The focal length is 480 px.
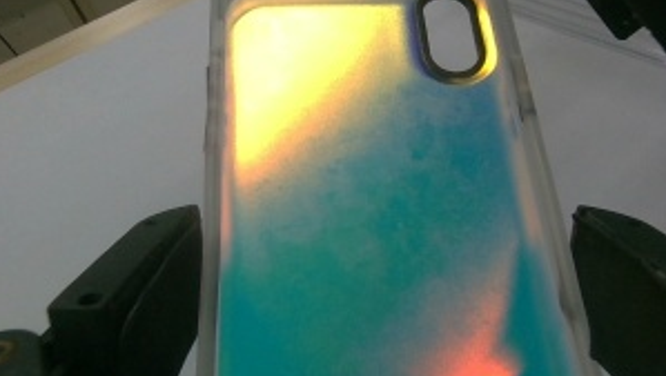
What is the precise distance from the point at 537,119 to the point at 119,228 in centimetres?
20.5

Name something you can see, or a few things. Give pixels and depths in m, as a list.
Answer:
- case (379, 272): 0.084 m

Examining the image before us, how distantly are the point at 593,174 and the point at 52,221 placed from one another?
0.254 meters

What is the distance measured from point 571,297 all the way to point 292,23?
77 mm

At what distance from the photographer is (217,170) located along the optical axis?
92 millimetres

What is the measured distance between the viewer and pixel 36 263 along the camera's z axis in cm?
22.2

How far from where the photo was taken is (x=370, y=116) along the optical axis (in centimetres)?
9.6

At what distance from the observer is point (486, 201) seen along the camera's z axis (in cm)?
8.9

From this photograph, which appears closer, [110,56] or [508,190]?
[508,190]

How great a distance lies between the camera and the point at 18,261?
0.225m

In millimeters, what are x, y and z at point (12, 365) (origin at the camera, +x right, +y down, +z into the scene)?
(-40, 22, 60)

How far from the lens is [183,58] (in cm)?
32.2

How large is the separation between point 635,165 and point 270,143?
17.7 cm

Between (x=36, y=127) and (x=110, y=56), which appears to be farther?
(x=110, y=56)

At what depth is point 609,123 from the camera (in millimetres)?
220

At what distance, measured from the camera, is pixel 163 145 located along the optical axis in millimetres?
265

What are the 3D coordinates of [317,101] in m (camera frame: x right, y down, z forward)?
(-0.003, -0.017, 0.097)

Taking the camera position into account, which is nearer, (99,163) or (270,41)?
(270,41)
